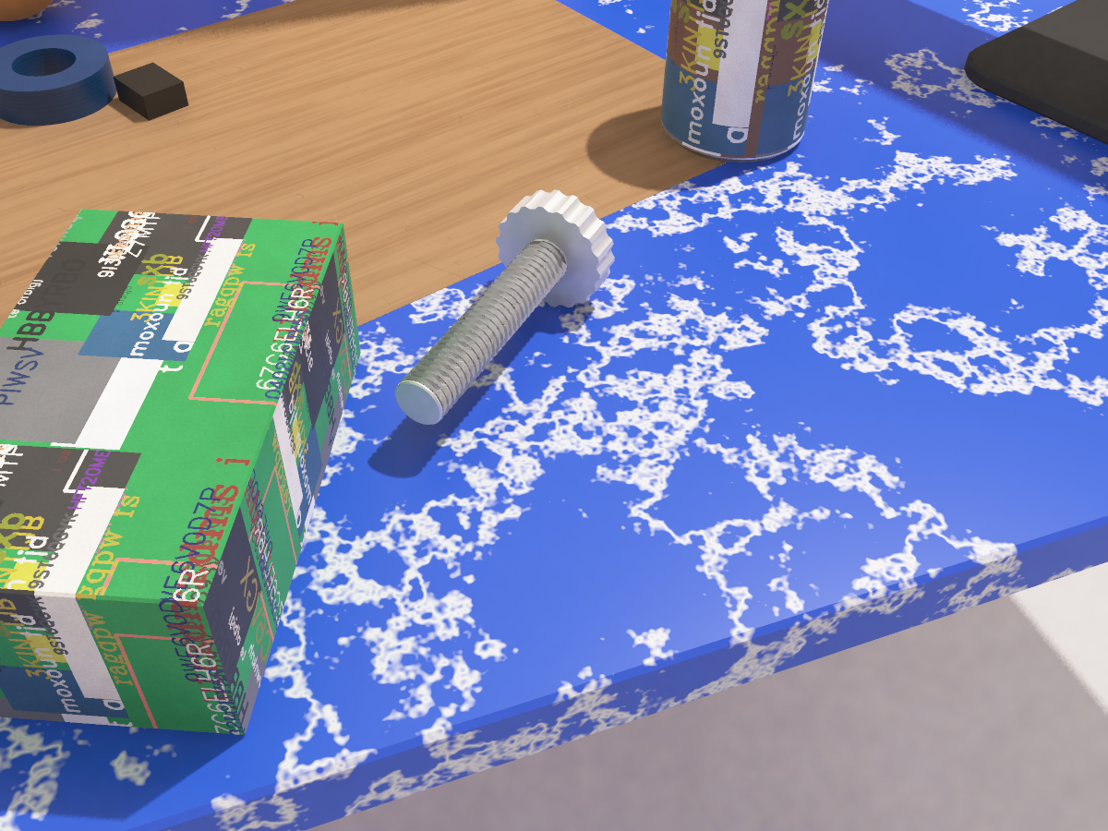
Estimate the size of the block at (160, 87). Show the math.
True size ≈ 3.4 cm
Opposite edges: (122, 101), (181, 80)
Size in pixels = √((181 - 122)² + (101 - 80)²) = 63 px
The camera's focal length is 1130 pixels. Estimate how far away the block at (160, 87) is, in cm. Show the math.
Depth = focal length · true size / size in pixels = 1130 · 3.4 / 63 = 61.0 cm
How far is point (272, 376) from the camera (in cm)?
34.7
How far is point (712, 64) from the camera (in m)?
0.527
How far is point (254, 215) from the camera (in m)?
0.522
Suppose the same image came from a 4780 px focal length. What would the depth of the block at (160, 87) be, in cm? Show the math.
Depth = focal length · true size / size in pixels = 4780 · 3.4 / 63 = 258.0 cm
